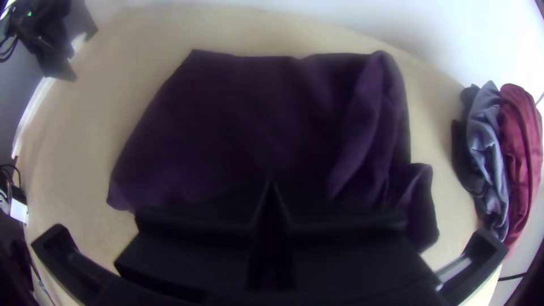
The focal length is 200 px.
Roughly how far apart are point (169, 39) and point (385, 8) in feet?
1.511

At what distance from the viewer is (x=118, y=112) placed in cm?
21.9

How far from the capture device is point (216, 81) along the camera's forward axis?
17.5cm

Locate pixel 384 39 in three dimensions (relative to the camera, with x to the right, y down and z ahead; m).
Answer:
(0.279, -0.225, 0.390)

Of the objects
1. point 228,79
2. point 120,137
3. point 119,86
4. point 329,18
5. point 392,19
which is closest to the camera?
point 228,79

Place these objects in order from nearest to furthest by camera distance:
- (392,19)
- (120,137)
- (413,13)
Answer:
(120,137) → (413,13) → (392,19)

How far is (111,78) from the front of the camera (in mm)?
258

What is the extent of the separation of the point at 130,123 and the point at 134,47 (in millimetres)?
207

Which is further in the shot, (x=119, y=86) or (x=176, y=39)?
(x=176, y=39)

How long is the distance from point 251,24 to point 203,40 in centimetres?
8.8

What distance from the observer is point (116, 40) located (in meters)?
0.332

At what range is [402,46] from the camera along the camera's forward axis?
37.6cm

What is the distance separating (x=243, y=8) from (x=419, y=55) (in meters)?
0.441

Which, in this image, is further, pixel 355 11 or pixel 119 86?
pixel 355 11

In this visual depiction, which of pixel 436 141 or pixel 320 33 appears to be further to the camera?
pixel 320 33

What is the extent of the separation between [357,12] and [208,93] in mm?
406

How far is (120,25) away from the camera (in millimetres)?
379

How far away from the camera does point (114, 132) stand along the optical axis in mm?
203

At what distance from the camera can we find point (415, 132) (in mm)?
197

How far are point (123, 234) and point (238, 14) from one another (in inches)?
15.68

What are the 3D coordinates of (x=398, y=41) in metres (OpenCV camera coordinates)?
(0.311, -0.219, 0.373)

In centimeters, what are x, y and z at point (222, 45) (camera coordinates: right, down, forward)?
(-7.8, -13.1, 27.5)

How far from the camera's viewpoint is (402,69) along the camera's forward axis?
0.253 m
